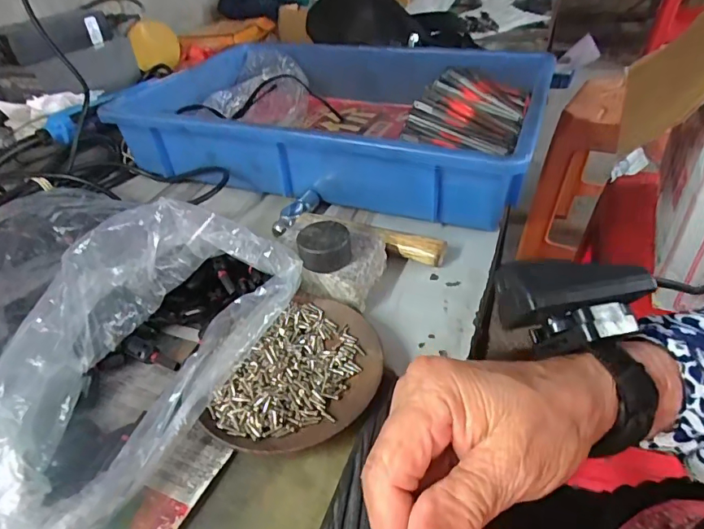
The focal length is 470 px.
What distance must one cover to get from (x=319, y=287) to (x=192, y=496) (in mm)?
158

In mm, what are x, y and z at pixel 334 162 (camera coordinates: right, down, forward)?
(-16, -92, 418)

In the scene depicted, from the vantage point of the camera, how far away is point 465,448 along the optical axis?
17.8 centimetres

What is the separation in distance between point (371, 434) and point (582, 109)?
3.559 ft

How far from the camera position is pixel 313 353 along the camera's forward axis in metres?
0.299

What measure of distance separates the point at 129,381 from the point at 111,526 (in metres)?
0.094

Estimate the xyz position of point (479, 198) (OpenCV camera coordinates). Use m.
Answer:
(0.107, -0.055, 0.392)

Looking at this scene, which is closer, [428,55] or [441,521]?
[441,521]

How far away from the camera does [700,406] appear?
22.2 cm

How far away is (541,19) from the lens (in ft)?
3.291

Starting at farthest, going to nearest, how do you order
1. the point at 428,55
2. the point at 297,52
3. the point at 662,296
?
the point at 297,52 > the point at 428,55 > the point at 662,296

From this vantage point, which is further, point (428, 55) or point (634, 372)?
point (428, 55)

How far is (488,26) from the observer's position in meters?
0.963

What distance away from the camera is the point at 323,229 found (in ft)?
1.111

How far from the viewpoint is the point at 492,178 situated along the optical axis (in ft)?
1.204

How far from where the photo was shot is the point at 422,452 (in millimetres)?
169

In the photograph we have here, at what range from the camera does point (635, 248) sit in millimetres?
723

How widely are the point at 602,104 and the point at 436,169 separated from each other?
37.27 inches

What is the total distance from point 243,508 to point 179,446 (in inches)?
2.11

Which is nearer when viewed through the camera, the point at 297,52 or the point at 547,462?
the point at 547,462

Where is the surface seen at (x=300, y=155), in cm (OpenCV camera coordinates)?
(-4.7, -9.9, 42.4)

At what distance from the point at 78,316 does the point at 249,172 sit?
23.3 centimetres

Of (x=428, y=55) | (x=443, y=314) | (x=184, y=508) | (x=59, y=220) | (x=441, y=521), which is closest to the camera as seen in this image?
(x=441, y=521)
